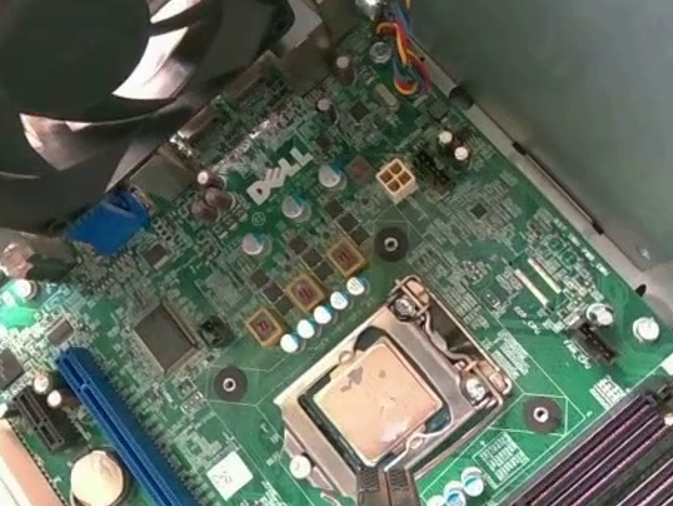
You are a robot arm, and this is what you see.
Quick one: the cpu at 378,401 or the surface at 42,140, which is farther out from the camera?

cpu at 378,401

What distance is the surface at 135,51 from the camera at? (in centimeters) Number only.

13.5

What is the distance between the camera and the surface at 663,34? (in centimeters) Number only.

10.5

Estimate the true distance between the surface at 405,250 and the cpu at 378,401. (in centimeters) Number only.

5.2

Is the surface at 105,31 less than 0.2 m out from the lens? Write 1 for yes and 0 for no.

1

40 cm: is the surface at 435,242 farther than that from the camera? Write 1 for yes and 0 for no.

0

